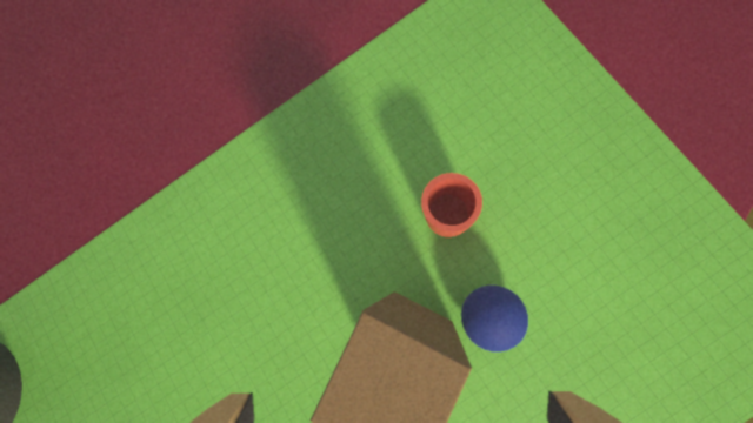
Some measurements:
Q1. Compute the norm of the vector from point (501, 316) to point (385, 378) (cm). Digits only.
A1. 11

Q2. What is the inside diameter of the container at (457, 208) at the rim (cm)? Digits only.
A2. 3

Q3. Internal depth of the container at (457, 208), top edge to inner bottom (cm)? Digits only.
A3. 5

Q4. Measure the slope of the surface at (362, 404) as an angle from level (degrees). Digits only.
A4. 0

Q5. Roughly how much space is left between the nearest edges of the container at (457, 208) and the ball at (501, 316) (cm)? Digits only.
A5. 4

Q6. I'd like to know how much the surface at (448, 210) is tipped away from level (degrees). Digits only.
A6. 0

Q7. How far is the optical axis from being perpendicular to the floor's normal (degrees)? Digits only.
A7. 78

